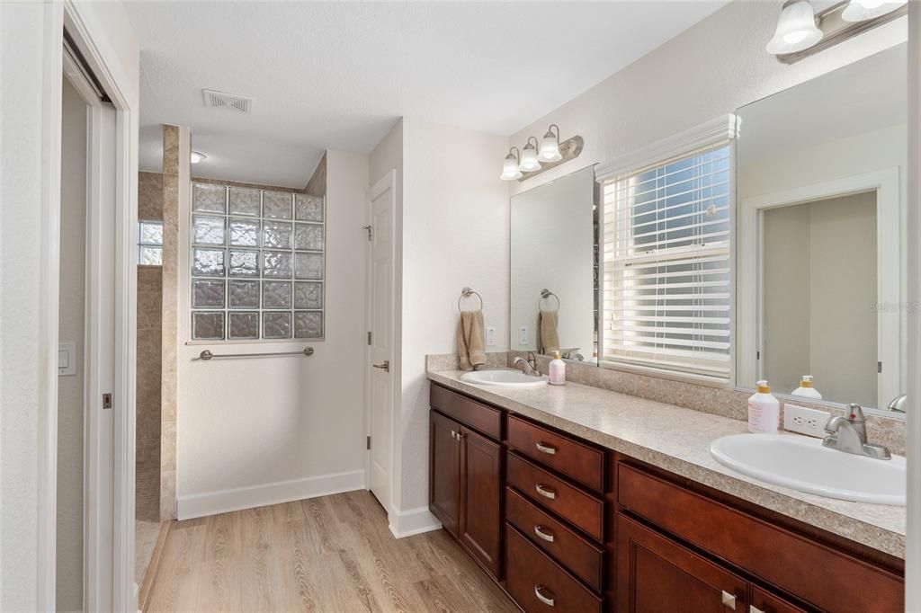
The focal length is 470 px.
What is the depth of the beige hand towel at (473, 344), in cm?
266.8
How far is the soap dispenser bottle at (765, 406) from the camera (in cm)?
139.1
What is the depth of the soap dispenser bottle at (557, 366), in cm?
228.3
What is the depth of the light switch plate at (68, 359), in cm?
161.8
